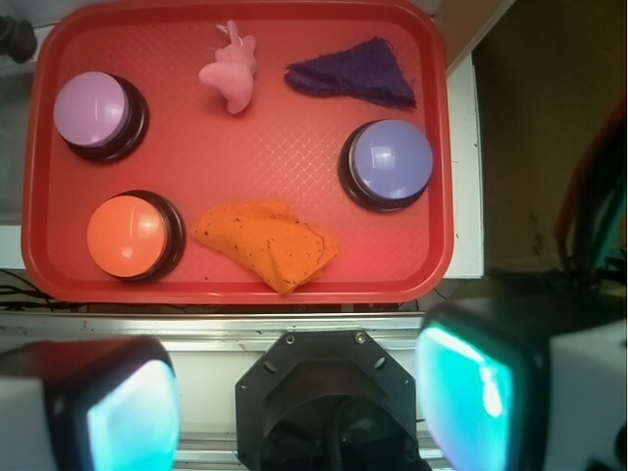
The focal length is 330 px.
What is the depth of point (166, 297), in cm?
29.1
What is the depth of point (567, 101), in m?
0.253
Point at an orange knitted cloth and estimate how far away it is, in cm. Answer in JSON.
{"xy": [268, 243], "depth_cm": 27.2}
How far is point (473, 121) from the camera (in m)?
0.328
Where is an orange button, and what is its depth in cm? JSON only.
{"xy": [126, 235], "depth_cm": 27.1}
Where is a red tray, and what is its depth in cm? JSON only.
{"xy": [245, 285], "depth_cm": 30.3}
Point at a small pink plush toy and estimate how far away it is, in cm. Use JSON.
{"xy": [231, 72], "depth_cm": 27.2}
